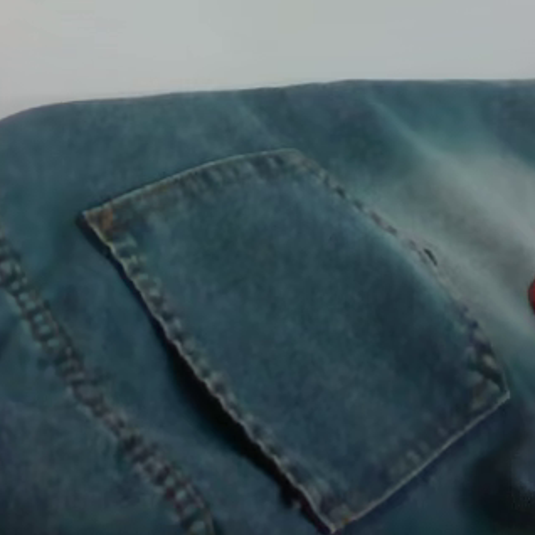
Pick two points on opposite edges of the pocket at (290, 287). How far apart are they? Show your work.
True size ~ 12.1 cm
Edges: (194, 169), (432, 461)
Size in pixels = sqrt((432 - 194)**2 + (461 - 169)**2) = 377 px
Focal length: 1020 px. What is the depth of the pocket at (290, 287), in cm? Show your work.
Distance = focal length * true size / size in pixels = 1020 * 12.1 / 377 = 32.7 cm
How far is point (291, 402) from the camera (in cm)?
31.4
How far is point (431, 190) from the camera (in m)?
0.418
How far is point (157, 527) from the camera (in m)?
0.248
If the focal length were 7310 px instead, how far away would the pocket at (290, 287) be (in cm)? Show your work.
Distance = focal length * true size / size in pixels = 7310 * 12.1 / 377 = 234.6 cm
